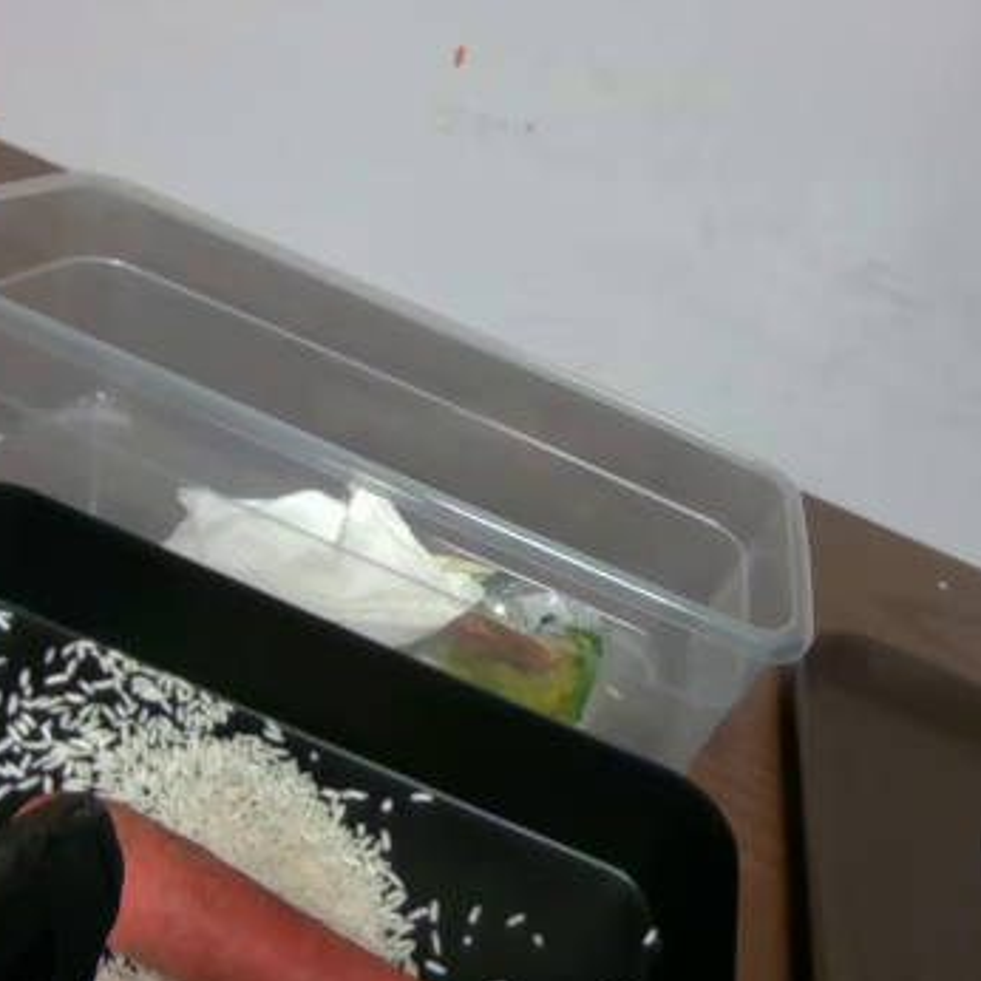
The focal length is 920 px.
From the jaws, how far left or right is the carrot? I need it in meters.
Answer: left by 0.080 metres
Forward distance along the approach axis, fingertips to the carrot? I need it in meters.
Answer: 0.078 metres
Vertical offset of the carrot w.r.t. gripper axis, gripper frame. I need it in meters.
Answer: down by 0.108 metres
